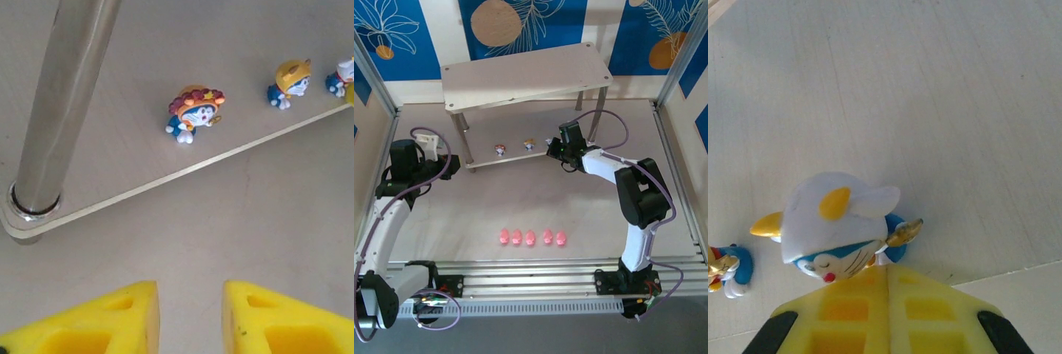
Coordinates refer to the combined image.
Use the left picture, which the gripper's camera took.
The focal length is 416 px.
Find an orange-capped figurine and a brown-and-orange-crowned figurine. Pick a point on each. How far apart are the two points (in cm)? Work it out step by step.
Orange-capped figurine: at (291, 80), depth ≈ 33.9 cm
Brown-and-orange-crowned figurine: at (196, 109), depth ≈ 28.2 cm
Difference across the image ≈ 8.4 cm
Depth difference = 33.9 − 28.2 = 5.7 cm
Total distance = √(difference across the image² + depth difference²) = √(8.4² + 5.7²) = 10.2 cm
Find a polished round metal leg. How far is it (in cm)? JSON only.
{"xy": [73, 64], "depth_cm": 13.7}
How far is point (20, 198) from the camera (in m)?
0.23
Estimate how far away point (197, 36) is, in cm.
37.0
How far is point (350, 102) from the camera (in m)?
0.39
